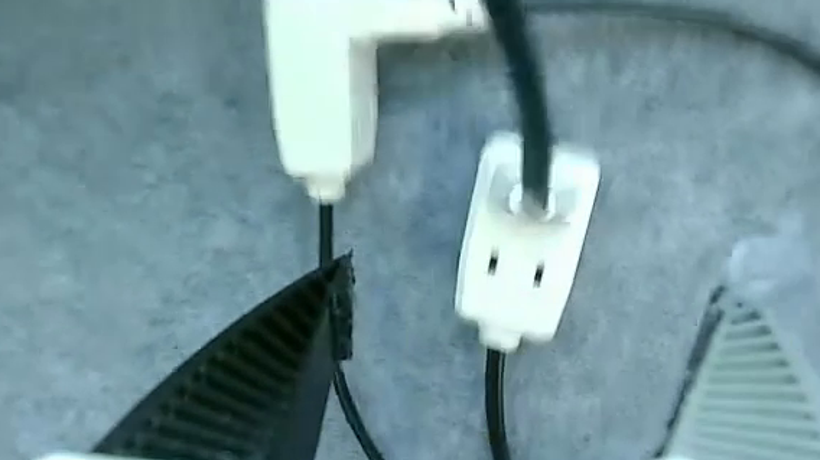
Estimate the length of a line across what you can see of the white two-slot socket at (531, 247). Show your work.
Physical span ≈ 3.0 cm
Endpoints: (463, 233), (579, 257)
Span in the image = √((579 - 463)² + (257 - 233)²) = 118 px
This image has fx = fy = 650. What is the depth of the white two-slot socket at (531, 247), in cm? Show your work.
Depth = focal length × physical span / span in the image = 650 × 3.0 / 118 = 16.5 cm
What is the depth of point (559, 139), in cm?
18.0
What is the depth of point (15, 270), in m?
0.23
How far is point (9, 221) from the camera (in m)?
0.23
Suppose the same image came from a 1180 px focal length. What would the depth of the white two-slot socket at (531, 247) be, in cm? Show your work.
Depth = focal length × physical span / span in the image = 1180 × 3.0 / 118 = 30.0 cm
